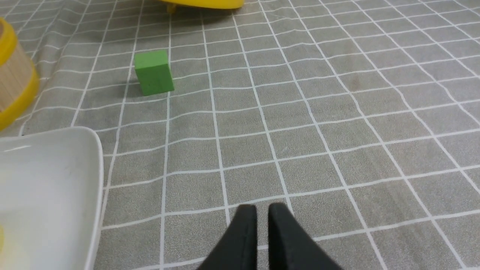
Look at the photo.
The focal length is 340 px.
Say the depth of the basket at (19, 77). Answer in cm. 37.8 centimeters, roughly.
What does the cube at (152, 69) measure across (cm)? It's about 3.6 centimeters across.
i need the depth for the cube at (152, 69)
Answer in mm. Close to 371 millimeters.
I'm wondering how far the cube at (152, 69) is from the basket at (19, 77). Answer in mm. roughly 149 millimeters
